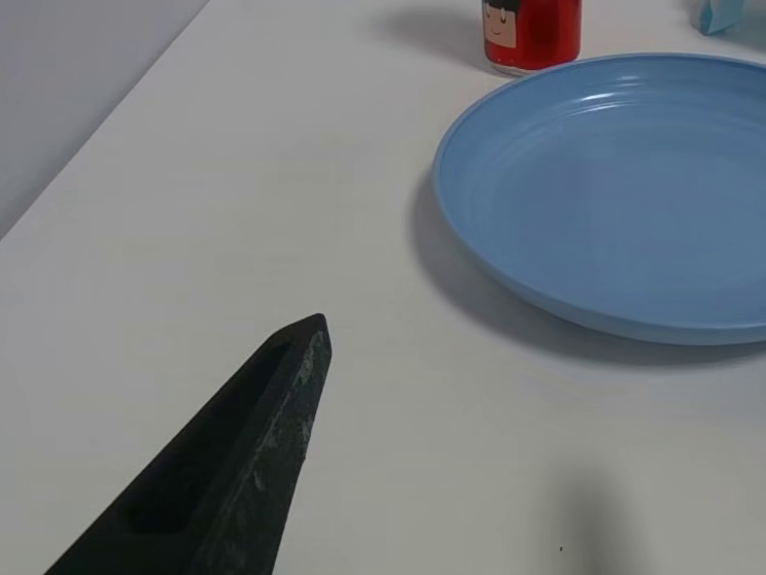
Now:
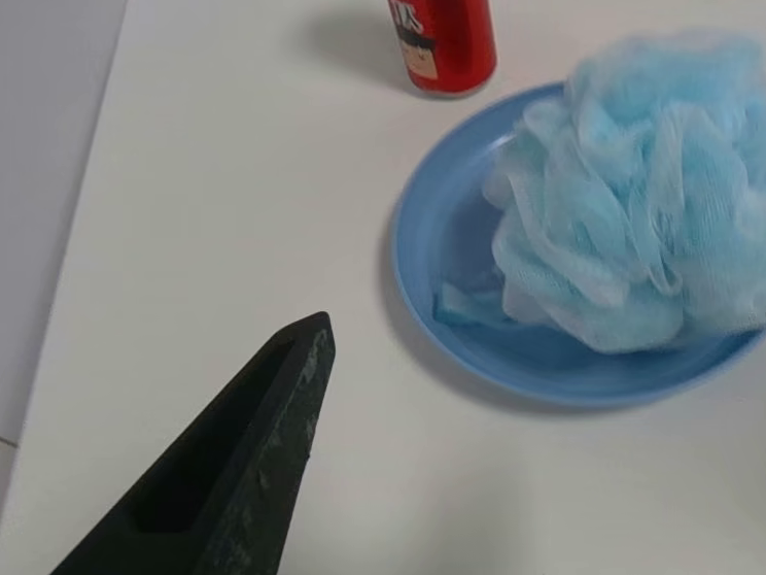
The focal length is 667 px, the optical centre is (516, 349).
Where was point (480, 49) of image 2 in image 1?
[566, 25]
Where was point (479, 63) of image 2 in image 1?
[564, 41]
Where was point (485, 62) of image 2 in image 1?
[570, 42]
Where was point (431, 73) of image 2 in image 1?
[510, 41]
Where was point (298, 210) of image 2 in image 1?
[339, 145]
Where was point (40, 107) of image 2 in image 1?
[103, 20]
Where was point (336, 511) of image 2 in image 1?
hidden
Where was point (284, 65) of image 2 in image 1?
[360, 40]
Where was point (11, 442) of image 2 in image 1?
out of view
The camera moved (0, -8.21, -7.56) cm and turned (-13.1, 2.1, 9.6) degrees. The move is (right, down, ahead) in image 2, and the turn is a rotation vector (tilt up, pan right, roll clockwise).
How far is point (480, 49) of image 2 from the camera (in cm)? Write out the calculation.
Match in image 1: (566, 25)
Lens distortion: small
Without the rotation = (566, 25) rotated by (13.1, -2.1, -9.6) degrees = (470, -193)
Parallax in y = -193 - 49 = -242 px
Pixels from centre = -193 - 349 = -542 px
Depth = (focal length × move down - pixels from centre × move ahead) / parallax = (667 × (-8.21) - (-542) × (-7.56)) / (-242) = (-5476.07 - 4097.52) / (-242) = -9573.59 / (-242) = 39.6 cm
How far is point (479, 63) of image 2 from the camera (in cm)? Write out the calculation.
Match in image 1: (564, 41)
Lens distortion: small
Without the rotation = (564, 41) rotated by (13.1, -2.1, -9.6) degrees = (471, -171)
Parallax in y = -171 - 63 = -234 px
Pixels from centre = -171 - 349 = -520 px
Depth = (focal length × move down - pixels from centre × move ahead) / parallax = (667 × (-8.21) - (-520) × (-7.56)) / (-234) = (-5476.07 - 3931.2) / (-234) = -9407.27 / (-234) = 40.2 cm
